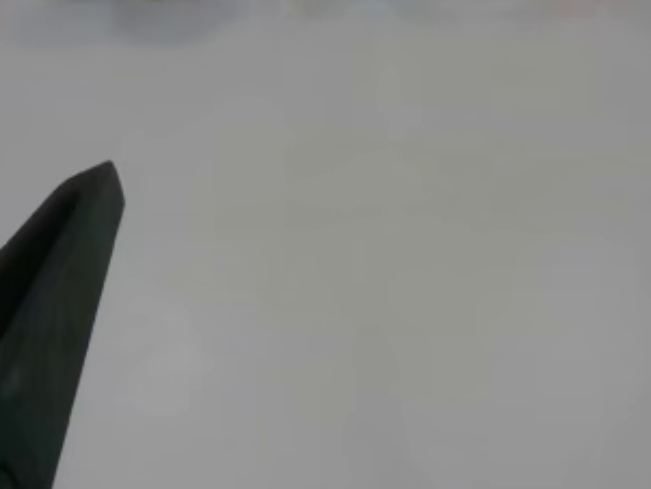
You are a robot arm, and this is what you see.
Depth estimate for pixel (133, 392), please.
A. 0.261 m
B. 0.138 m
A

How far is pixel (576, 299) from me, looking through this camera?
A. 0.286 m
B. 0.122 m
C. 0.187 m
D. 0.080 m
A

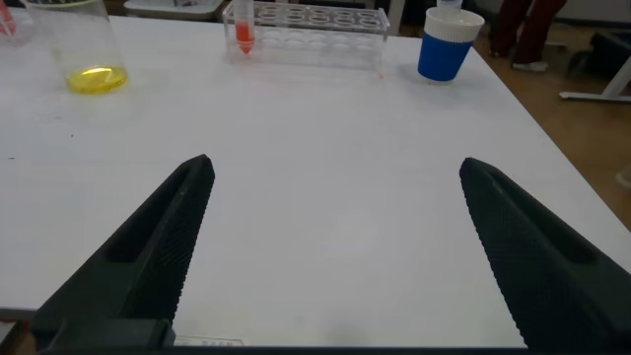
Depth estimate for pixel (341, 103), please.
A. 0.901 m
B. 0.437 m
B

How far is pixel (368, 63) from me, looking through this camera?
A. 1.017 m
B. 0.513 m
B

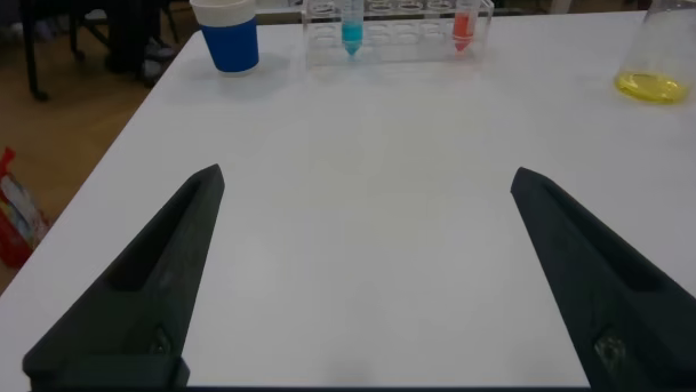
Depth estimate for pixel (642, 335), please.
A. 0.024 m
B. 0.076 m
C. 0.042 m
B

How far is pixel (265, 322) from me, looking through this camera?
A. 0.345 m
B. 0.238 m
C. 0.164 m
B

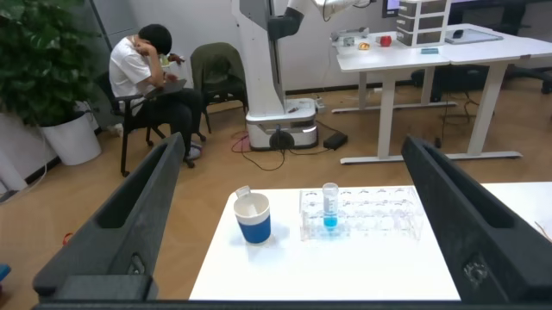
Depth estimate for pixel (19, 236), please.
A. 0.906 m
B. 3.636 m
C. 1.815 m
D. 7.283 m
C

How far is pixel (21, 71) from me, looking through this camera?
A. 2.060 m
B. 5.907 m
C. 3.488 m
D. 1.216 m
A

